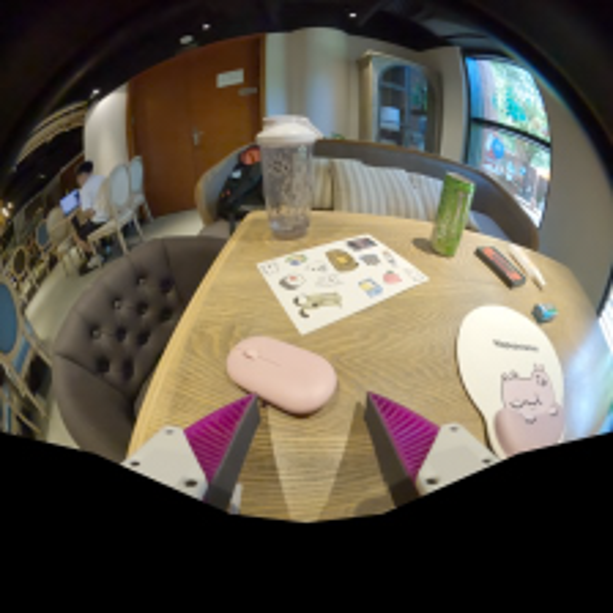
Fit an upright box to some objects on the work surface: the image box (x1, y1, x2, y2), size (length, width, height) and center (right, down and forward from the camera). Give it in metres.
- pink computer mouse: [227, 337, 337, 416]; [0.097, 0.053, 0.030]; [-0.023, 0.061, 0.205] m

